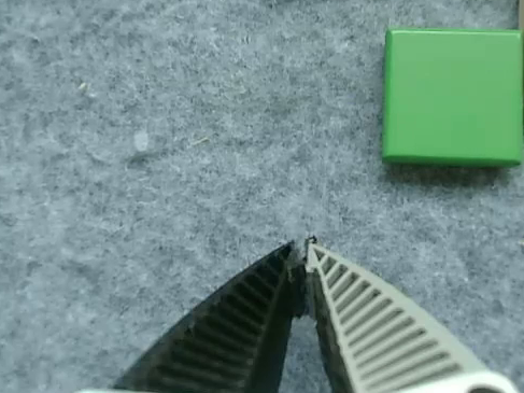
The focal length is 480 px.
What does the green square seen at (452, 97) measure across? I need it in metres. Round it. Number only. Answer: 0.03
